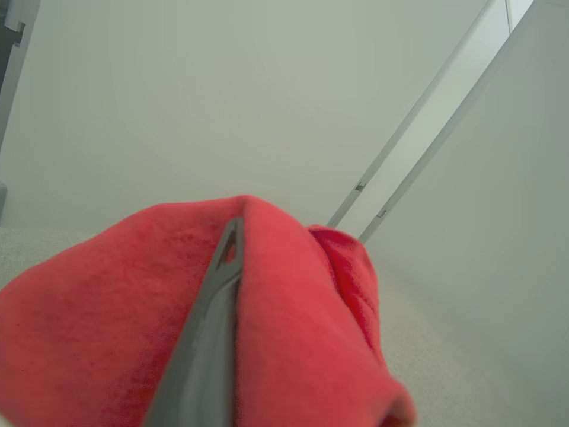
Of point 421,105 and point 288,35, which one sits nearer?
point 288,35

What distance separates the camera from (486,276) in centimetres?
82.6

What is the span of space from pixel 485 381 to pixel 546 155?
604 millimetres

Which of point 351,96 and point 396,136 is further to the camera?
point 396,136

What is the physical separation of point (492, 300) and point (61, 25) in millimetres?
1084

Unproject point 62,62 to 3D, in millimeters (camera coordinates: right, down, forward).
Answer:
(-342, -234, 400)

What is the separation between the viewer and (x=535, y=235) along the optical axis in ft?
2.54

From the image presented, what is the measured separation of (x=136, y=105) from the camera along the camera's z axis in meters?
0.51

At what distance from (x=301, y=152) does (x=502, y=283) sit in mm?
634

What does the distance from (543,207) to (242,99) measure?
78.6 cm

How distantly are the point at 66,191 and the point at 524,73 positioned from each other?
45.78 inches

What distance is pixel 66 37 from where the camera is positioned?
38.6cm

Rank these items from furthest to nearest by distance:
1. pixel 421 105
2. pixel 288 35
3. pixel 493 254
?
pixel 421 105 → pixel 493 254 → pixel 288 35

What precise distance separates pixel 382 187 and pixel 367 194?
0.07m

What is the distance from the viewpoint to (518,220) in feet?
2.65

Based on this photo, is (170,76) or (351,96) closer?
(170,76)

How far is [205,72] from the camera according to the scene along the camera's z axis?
557 mm

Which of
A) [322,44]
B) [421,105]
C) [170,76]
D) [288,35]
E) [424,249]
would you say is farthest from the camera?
[421,105]

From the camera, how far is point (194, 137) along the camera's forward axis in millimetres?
626

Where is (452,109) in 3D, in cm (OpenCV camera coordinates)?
(59.1, -36.9, 108.2)

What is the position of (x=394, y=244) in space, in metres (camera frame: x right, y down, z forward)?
(0.369, 0.103, 1.034)

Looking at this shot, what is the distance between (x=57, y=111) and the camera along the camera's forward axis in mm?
431

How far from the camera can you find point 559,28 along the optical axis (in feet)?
2.50
